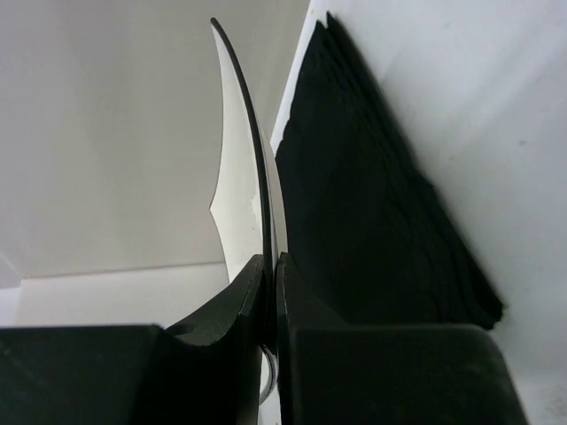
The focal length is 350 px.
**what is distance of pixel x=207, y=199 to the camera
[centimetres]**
The range from the camera to pixel x=207, y=199 is 75.9 centimetres.

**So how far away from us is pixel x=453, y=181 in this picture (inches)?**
Pixel x=453, y=181 appears at a camera distance of 8.9 inches.

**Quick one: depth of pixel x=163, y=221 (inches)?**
The distance between the lens and pixel x=163, y=221 is 31.1 inches.

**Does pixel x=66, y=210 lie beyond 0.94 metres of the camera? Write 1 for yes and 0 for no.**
0

